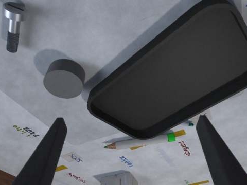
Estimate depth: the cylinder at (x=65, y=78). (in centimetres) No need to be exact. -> Close to 22 centimetres.
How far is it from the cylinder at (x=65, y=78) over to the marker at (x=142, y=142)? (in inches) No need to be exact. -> Roughly 7 inches in a straight line.
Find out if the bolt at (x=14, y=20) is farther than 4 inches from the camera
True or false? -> true
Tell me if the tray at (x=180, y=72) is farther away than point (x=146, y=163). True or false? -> false
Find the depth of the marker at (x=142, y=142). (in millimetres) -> Estimated at 335 millimetres.
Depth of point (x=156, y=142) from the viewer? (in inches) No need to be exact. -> Its depth is about 13 inches.
